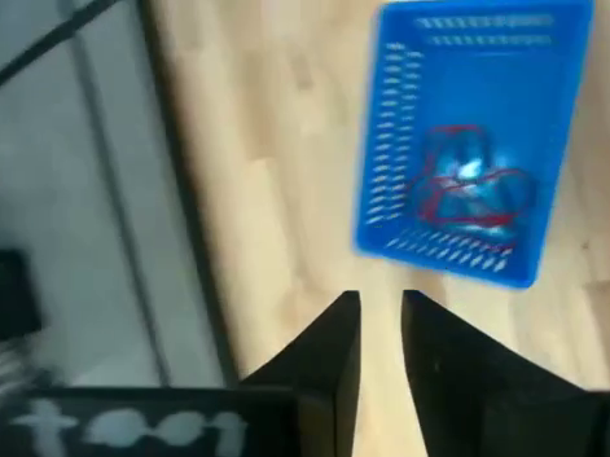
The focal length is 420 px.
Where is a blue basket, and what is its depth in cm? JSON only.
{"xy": [478, 60], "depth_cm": 27.7}
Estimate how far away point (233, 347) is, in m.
0.432
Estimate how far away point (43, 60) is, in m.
1.906
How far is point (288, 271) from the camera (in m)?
0.383
